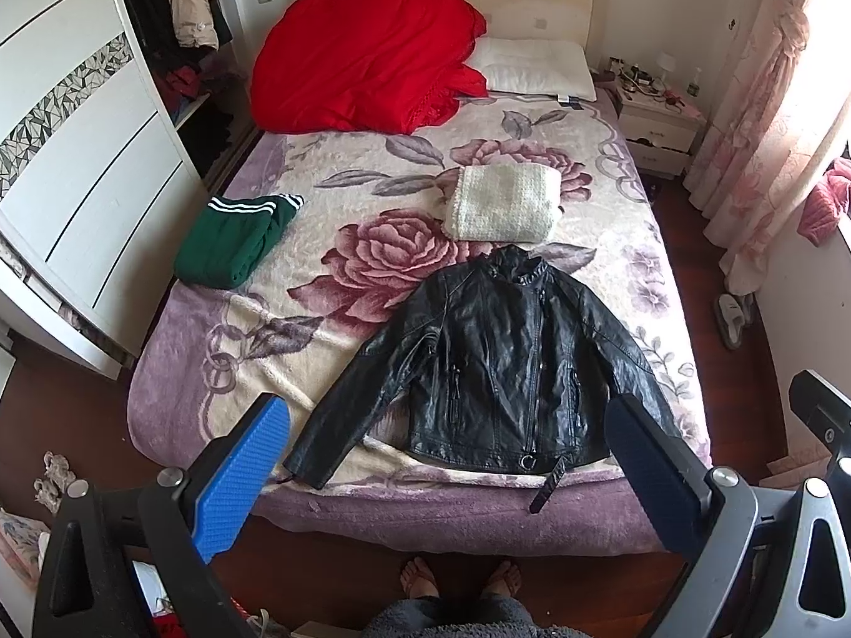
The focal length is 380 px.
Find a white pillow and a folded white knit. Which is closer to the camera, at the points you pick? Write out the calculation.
White pillow: at (533, 68), depth ≈ 148.4 cm
Folded white knit: at (503, 203), depth ≈ 97.6 cm
Compare the depths: 97.6 < 148.4
Answer: folded white knit
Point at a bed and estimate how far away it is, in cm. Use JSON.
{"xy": [380, 502], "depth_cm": 64.7}
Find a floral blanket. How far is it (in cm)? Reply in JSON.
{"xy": [293, 271], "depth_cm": 94.2}
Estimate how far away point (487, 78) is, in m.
1.457
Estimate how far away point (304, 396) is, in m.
0.748
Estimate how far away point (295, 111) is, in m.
1.273
